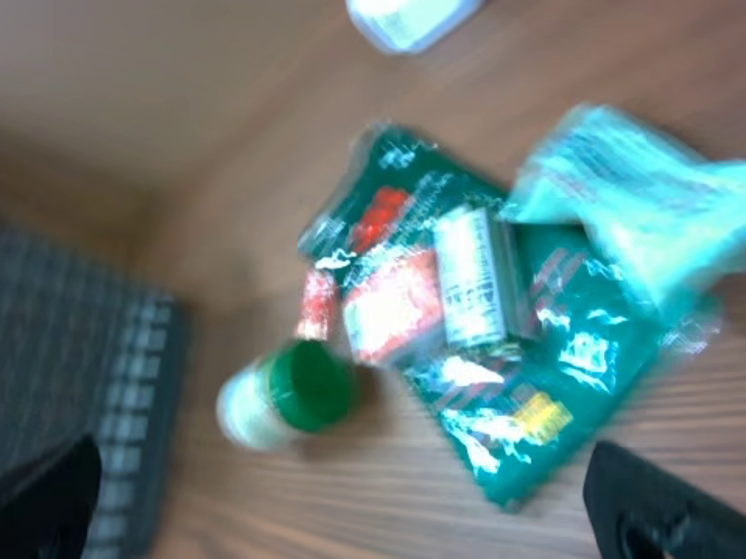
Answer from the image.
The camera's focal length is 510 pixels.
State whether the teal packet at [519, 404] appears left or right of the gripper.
right

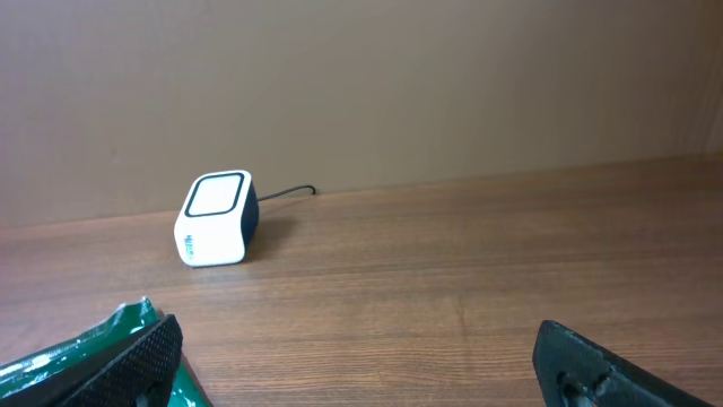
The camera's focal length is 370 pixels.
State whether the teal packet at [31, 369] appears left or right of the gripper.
left

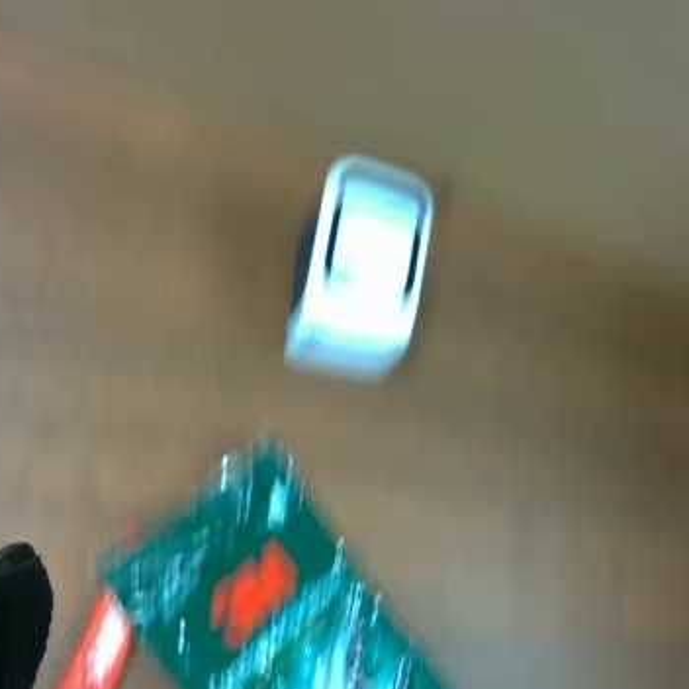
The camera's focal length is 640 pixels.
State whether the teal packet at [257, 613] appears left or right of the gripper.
left

